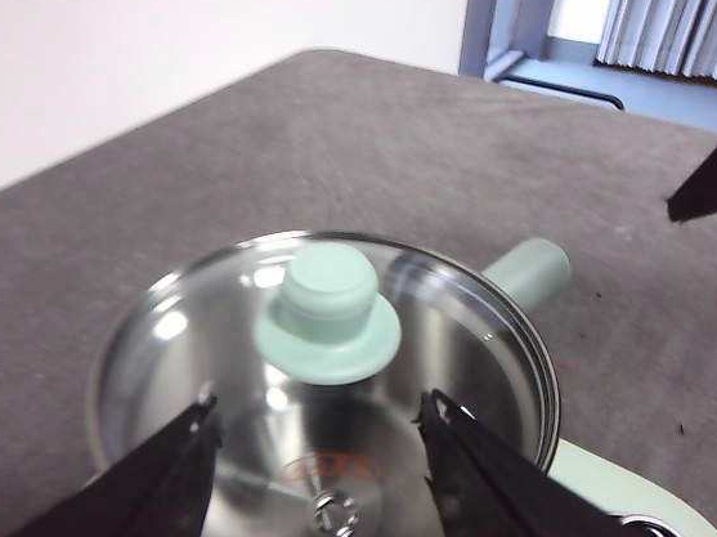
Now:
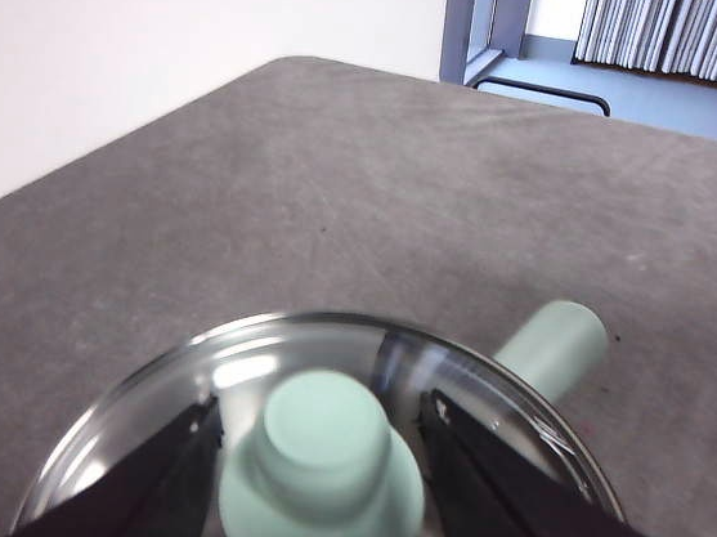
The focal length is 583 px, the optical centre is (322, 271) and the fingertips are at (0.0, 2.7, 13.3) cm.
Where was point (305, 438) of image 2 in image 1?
[319, 277]
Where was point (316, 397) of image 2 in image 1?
[327, 256]
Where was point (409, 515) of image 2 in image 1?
[390, 339]
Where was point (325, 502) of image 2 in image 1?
[330, 317]
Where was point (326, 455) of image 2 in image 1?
[333, 286]
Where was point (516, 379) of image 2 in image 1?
[484, 279]
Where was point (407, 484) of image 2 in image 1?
[388, 324]
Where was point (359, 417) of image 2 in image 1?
[357, 267]
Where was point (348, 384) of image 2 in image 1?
[350, 250]
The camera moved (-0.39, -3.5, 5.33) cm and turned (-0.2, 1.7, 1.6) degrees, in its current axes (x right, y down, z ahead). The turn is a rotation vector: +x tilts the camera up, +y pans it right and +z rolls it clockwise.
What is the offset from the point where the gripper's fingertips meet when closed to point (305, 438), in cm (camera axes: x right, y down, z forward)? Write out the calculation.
Same point in image 1: (319, 277)
Lens distortion: small
Corrected for the turn = (319, 277) rotated by (0.2, -1.7, -1.6) degrees = (302, 275)
Shift in y = 275 - 438 = -163 px
Pixels from centre = 275 - 271 = 4 px
Depth = (focal length * move down - pixels from centre * move ahead) / shift = (583 * (-3.5) - 4 * 5.33) / (-163) = (-2040.5 - 21.32) / (-163) = -2061.82 / (-163) = 12.6 cm
Right of the camera = (x - centre x) * depth / focal length = (305 - 322) * 12.6 / 583 = -0.4 cm
Down from the camera = (y - centre y) * depth / focal length = (438 - 271) * 12.6 / 583 = 3.6 cm
Offset = (right, down, depth) - fingertips = (-0.4, 3.6, 12.6) - (0.0, 2.7, 13.3) = (-0.4, 0.9, -0.7) cm
Between the fingers? yes
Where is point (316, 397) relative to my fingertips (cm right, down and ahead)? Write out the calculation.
Same point in image 1: (327, 256)
Lens distortion: small
Corrected for the turn = (327, 256) rotated by (0.2, -1.7, -1.6) degrees = (309, 254)
Shift in y = 254 - 397 = -143 px
Pixels from centre = 254 - 271 = -17 px
Depth = (focal length * move down - pixels from centre * move ahead) / shift = (583 * (-3.5) - (-17) * 5.33) / (-143) = (-2040.5 - (-90.61)) / (-143) = -1949.89 / (-143) = 13.6 cm
Right of the camera = (x - centre x) * depth / focal length = (316 - 322) * 13.6 / 583 = -0.1 cm
Down from the camera = (y - centre y) * depth / focal length = (397 - 271) * 13.6 / 583 = 2.9 cm
Offset = (right, down, depth) - fingertips = (-0.1, 2.9, 13.6) - (0.0, 2.7, 13.3) = (-0.1, 0.2, 0.3) cm
Between the fingers? yes
